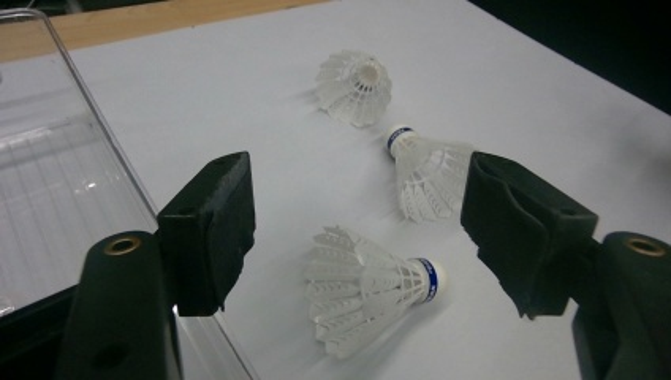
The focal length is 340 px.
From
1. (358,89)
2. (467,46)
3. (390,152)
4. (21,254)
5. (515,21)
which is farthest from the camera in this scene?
(515,21)

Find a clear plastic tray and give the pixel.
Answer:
(64,182)

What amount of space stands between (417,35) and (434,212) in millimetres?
281

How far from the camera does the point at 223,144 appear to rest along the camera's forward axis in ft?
0.859

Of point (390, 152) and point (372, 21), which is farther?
point (372, 21)

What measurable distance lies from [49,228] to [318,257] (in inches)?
6.18

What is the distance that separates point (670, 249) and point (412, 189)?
7.81 inches

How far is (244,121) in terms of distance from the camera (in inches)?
11.11

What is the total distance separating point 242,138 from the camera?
27.0cm

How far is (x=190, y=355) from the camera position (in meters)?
0.171

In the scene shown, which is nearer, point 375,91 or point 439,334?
point 439,334

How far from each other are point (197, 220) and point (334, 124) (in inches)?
9.38

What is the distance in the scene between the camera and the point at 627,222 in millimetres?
286

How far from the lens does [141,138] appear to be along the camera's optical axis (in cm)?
25.2

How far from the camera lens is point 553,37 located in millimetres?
532

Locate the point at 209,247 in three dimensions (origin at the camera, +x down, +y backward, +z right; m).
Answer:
(0.012, -0.074, -0.027)

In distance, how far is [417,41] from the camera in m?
0.423

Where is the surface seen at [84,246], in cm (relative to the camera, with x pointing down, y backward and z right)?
(3.2, -19.5, -14.4)
